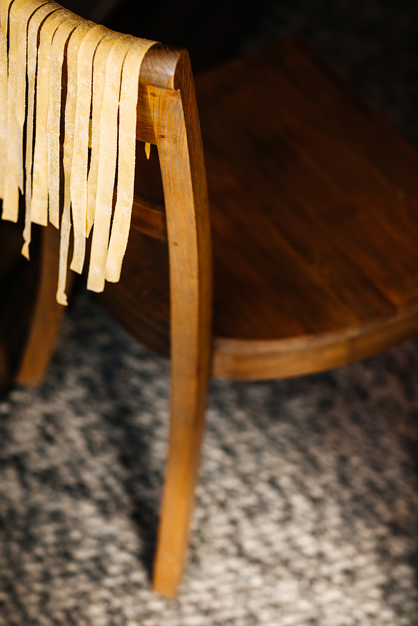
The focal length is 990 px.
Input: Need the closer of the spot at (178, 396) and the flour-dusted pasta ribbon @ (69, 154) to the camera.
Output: flour-dusted pasta ribbon @ (69, 154)
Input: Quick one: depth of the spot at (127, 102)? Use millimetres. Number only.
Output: 825
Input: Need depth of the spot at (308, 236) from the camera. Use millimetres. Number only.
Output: 1244
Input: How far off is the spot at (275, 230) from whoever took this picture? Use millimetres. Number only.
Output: 1249
